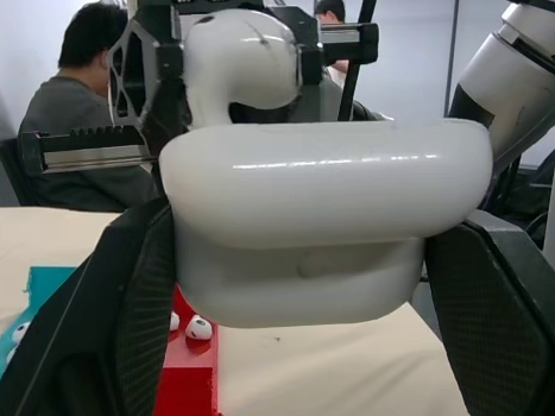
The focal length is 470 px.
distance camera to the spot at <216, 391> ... 12 inches
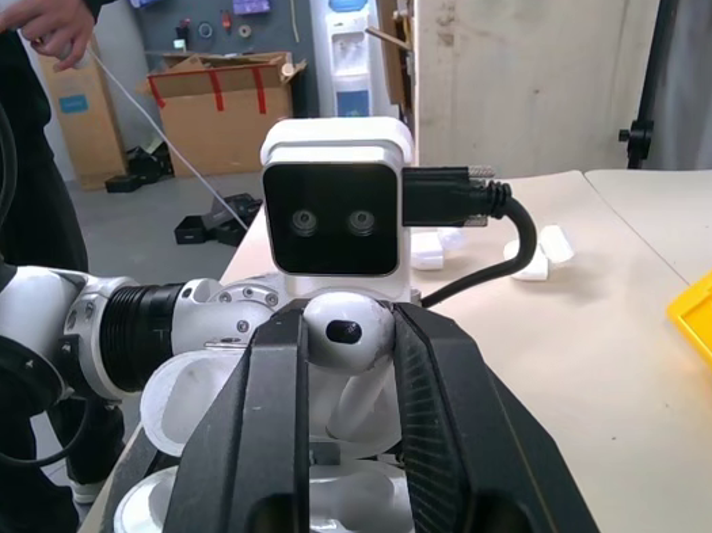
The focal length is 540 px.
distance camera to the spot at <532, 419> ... 3 inches
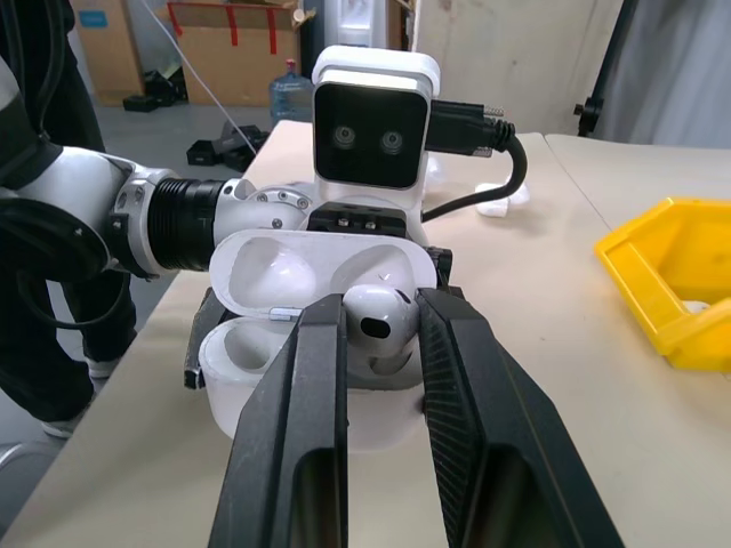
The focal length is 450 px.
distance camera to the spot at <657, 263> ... 15 inches
